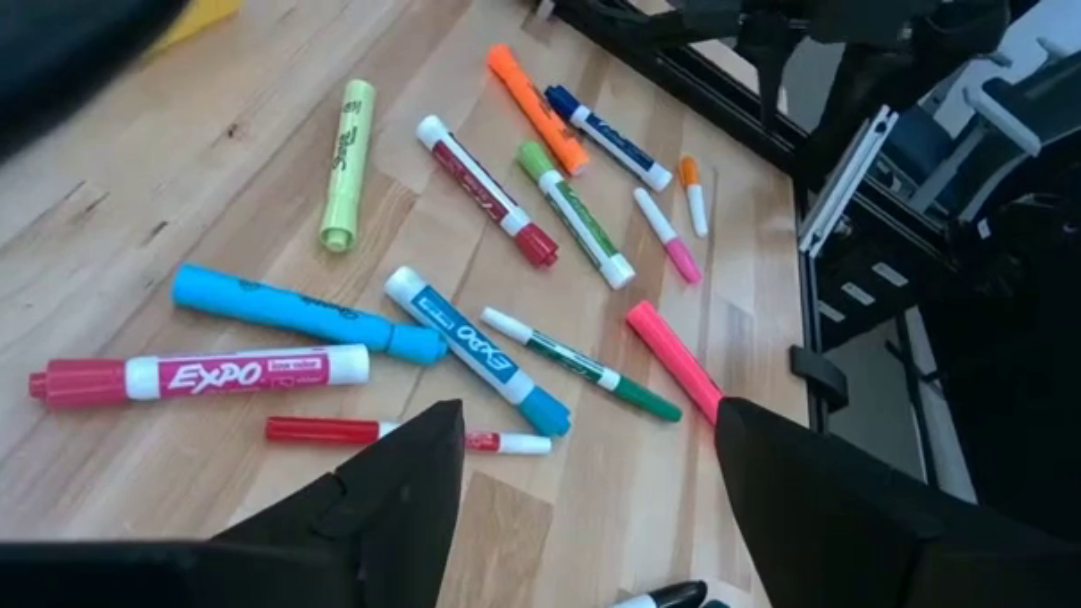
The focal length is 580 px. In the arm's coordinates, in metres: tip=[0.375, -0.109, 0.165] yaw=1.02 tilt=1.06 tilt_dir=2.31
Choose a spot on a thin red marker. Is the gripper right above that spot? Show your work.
Thin red marker: at (335, 431)
Going straight down, the gripper lands at: (381, 604)
Offset right in the picture: about -0.035 m
Offset up in the picture: about 0.064 m
Picture right, in the arm's axes = (cos(yaw), sin(yaw)) = (cos(1.02), sin(1.02)) = (0.523, 0.852)
Picture up, in the arm's axes = (-sin(yaw), cos(yaw)) = (-0.852, 0.523)
Move = offset right * picture right + offset up * picture up = -0.035 * (0.523, 0.852) + 0.064 * (-0.852, 0.523) = (-0.073, 0.004) m
Goal = tip + move = (0.375, -0.109) + (-0.073, 0.004) = (0.302, -0.105) m
Distance to move = sqrt((-0.073)^2 + 0.004^2) = 0.073 m
Lined up (within 0.02 m)? 0.073 >= 0.02, so no
